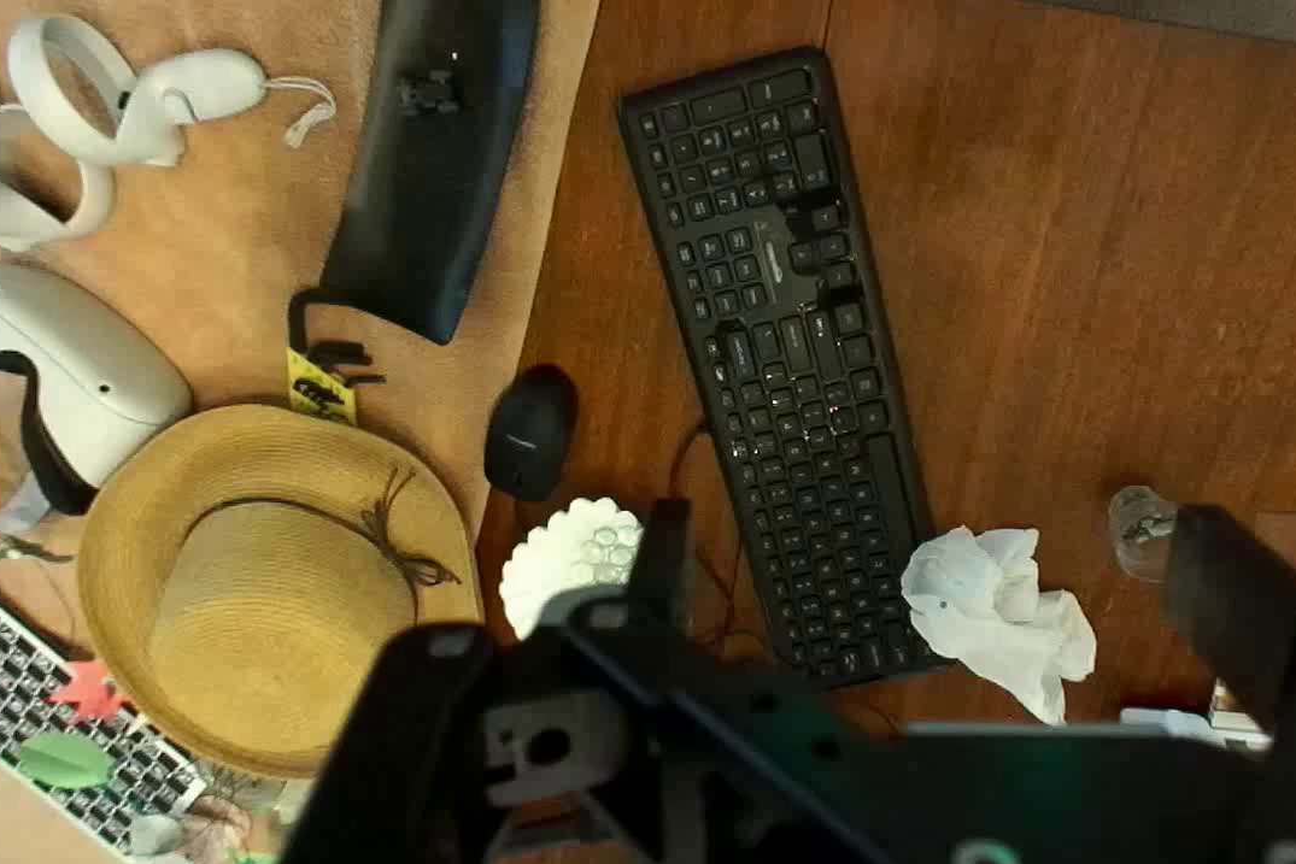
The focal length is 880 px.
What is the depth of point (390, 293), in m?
0.63
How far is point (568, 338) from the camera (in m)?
0.64
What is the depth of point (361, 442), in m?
0.67
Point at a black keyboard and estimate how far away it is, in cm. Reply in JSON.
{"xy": [734, 130], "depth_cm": 55.4}
